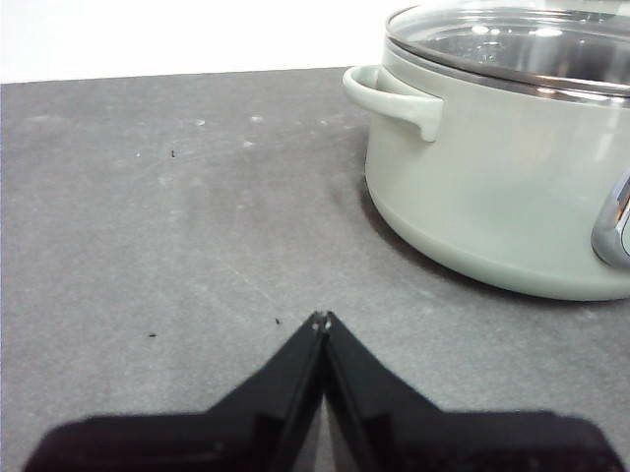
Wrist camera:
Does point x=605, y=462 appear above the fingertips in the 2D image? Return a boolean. False
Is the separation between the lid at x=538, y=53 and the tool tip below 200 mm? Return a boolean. False
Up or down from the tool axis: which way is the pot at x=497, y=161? Up
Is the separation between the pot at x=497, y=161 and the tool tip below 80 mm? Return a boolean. False
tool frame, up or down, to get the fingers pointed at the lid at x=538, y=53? Up
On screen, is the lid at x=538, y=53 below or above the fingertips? Above
